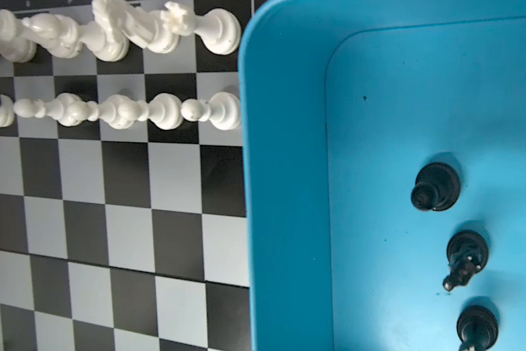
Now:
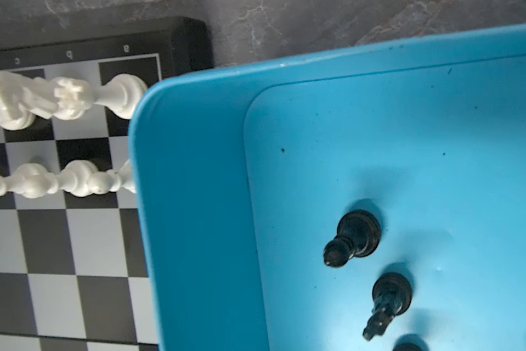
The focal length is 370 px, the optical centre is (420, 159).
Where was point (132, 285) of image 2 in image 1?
[206, 222]
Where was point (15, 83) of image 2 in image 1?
[121, 8]
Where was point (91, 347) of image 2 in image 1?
[159, 282]
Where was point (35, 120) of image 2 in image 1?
[129, 51]
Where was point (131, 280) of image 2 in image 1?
[205, 217]
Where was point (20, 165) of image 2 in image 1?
[109, 95]
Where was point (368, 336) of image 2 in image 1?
[449, 287]
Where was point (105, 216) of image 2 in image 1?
[185, 151]
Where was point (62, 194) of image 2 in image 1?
[146, 126]
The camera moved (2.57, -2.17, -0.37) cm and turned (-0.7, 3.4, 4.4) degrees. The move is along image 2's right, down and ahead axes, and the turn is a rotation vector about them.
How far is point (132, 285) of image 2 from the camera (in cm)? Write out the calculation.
Same point in image 1: (206, 222)
Lens distortion: small, but non-square pixels can throw off triangulation
Depth: about 17.7 cm
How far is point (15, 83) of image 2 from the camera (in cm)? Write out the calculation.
Same point in image 1: (121, 8)
Lens distortion: small, but non-square pixels can throw off triangulation
Depth: about 14.7 cm
